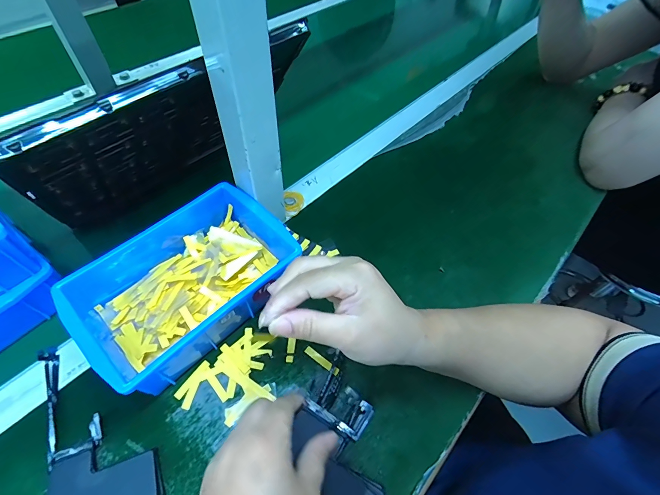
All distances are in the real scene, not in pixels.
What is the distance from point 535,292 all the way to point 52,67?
97.1 cm

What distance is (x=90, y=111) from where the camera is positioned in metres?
0.244

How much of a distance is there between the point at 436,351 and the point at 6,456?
1.200ft

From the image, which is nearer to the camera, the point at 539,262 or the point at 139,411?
the point at 139,411

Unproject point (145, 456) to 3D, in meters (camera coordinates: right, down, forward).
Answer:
(-0.153, 0.173, 0.276)

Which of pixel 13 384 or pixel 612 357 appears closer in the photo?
pixel 612 357

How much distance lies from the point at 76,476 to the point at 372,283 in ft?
0.934

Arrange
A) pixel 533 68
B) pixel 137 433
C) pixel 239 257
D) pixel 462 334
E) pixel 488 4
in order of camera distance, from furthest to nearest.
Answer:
1. pixel 488 4
2. pixel 533 68
3. pixel 239 257
4. pixel 137 433
5. pixel 462 334

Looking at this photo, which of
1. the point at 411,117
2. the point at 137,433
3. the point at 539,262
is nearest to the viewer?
the point at 137,433

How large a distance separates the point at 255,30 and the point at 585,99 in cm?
66.1

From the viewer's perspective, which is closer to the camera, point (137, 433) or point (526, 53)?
point (137, 433)

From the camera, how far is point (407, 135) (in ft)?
1.848

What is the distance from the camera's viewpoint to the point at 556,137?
1.843 ft

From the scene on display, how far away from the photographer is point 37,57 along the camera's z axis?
669 millimetres

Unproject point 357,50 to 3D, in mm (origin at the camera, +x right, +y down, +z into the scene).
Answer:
(131, -947, 1604)

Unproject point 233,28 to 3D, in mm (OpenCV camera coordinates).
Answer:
(-67, -153, 233)

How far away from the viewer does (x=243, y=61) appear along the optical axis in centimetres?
25.6

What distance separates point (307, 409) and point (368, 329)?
102 millimetres

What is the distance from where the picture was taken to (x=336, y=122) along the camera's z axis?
1935mm

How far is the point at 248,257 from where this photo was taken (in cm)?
37.3

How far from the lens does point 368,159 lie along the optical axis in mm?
520

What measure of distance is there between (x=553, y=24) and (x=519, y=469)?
63.5 cm

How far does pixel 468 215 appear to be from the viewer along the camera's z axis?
0.486 m
